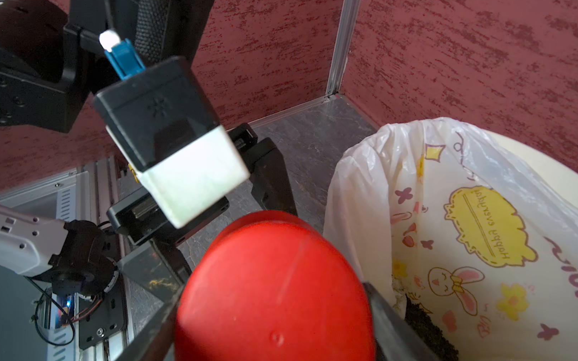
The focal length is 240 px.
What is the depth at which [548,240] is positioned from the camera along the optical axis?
258 millimetres

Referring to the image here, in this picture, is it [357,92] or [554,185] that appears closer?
[554,185]

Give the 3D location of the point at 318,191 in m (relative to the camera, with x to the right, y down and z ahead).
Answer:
(0.068, 0.022, 0.593)

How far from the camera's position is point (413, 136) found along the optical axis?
0.287 m

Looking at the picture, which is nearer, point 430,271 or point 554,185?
point 554,185

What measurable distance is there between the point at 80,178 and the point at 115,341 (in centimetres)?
38.3

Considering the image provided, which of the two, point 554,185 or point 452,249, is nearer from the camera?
point 554,185

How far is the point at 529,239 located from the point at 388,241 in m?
0.151

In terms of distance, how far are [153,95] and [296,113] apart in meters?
0.708

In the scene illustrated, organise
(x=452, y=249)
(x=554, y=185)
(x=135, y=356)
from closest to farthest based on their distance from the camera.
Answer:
(x=135, y=356), (x=554, y=185), (x=452, y=249)

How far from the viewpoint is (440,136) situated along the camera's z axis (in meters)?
0.292

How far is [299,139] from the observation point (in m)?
0.690

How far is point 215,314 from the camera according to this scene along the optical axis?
7.2 centimetres

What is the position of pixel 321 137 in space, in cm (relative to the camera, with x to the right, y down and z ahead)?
(9.0, -11.8, 69.8)

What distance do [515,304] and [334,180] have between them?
0.258 meters

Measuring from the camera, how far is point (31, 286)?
0.423 meters

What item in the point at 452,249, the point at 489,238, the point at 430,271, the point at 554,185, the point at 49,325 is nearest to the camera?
the point at 554,185

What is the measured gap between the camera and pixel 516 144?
28.3cm

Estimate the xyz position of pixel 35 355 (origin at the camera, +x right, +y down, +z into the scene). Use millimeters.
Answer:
(-410, 263, 374)

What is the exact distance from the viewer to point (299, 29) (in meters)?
0.641

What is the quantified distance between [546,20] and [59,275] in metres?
0.801

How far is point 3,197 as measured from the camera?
520mm

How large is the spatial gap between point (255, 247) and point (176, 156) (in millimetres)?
38
